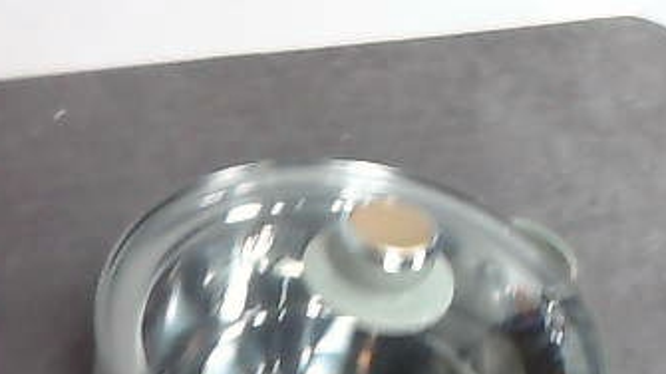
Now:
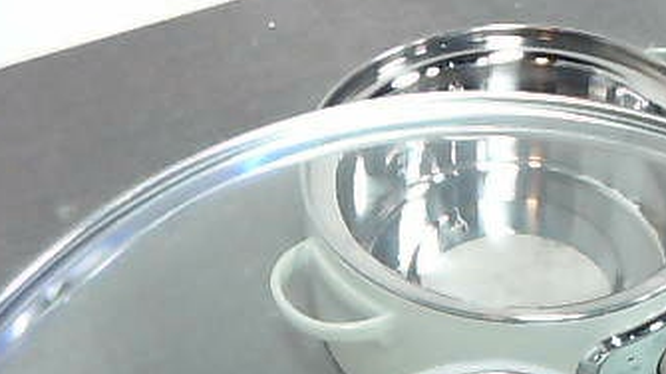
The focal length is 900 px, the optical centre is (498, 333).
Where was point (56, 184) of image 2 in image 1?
out of view
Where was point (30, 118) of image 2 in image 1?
out of view
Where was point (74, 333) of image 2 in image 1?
out of view
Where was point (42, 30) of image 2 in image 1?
out of view
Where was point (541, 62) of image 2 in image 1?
hidden
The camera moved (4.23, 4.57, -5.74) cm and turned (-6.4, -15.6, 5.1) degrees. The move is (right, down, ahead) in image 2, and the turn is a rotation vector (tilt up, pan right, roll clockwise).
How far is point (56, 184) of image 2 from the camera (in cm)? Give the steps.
In image 1: out of view, so can't triangulate
Depth by eye: about 65.8 cm
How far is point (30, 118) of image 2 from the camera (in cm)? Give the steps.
In image 1: out of view, so can't triangulate
Depth by eye: about 70.3 cm
